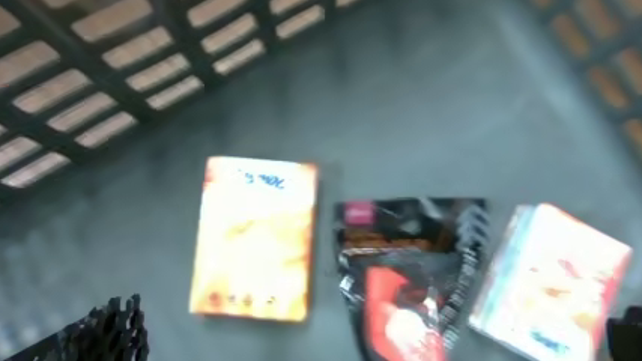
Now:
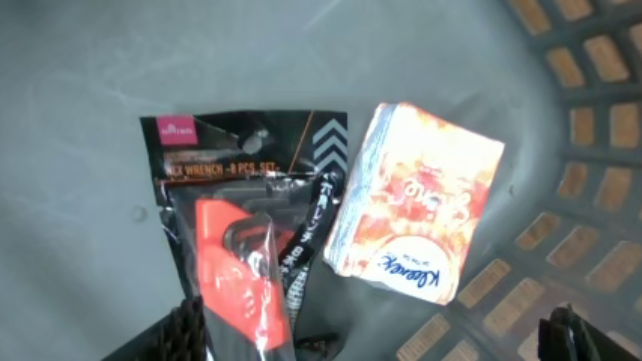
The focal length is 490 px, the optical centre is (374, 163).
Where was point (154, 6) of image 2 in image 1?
[363, 119]
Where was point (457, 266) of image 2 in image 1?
[586, 345]
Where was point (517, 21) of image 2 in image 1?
[635, 150]
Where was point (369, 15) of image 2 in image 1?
[515, 137]
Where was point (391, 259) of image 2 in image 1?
[532, 328]
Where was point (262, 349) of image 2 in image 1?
out of view
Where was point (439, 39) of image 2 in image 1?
[570, 160]
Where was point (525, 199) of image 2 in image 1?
out of view
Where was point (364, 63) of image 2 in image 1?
[510, 173]
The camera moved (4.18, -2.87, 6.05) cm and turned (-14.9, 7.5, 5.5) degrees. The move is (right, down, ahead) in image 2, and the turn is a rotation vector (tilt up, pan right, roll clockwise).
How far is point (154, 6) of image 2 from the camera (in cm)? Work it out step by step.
In image 1: (363, 119)
Lens distortion: small
With the camera's turn undone = (363, 119) rotated by (14.9, -7.5, -5.5) degrees = (284, -12)
Disparity in x = 284 - 154 = 130 px
Pixels from centre = 284 - 374 = -90 px
Depth = (focal length × move right - pixels from centre × move ahead) / disparity = (490 × 4.18 - (-90) × 6.05) / 130 = (2048.2 - (-544.5)) / 130 = 2592.7 / 130 = 19.9 cm
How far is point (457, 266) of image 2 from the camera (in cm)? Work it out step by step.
In image 1: (586, 345)
Lens distortion: small
With the camera's turn undone = (586, 345) rotated by (14.9, -7.5, -5.5) degrees = (513, 189)
Disparity in y = 189 - 266 = -77 px
Pixels from centre = 189 - 163 = 26 px
Depth = (focal length × move down - pixels from centre × move ahead) / disparity = (490 × (-2.87) - 26 × 6.05) / (-77) = (-1406.3 - 157.3) / (-77) = -1563.6 / (-77) = 20.3 cm
